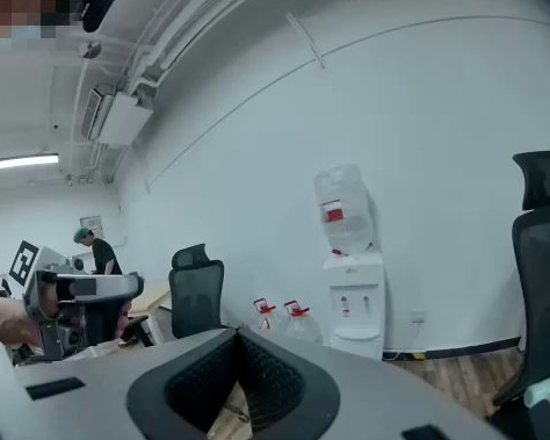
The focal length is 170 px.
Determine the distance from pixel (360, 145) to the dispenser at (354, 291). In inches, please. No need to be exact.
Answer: About 33 inches.
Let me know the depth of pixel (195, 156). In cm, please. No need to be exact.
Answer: Depth: 168 centimetres.
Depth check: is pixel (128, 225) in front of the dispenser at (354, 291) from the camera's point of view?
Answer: no
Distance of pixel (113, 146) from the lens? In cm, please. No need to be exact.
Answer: Maybe 219 centimetres.
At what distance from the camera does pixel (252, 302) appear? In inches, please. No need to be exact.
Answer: It's 60 inches away.
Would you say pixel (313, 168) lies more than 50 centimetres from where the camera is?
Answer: yes
